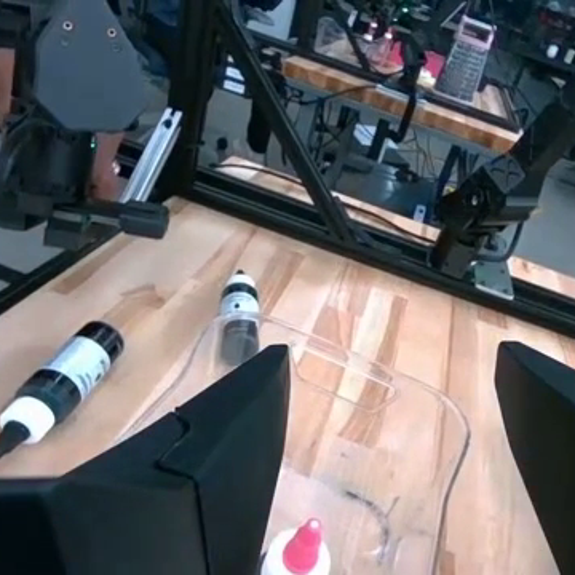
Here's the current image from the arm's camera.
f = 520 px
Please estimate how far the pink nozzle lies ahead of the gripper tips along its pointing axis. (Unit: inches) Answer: 2.4 inches
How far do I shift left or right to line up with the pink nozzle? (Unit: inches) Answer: 1.3 inches left
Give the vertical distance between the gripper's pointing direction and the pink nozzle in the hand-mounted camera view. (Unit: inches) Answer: 4.5 inches down
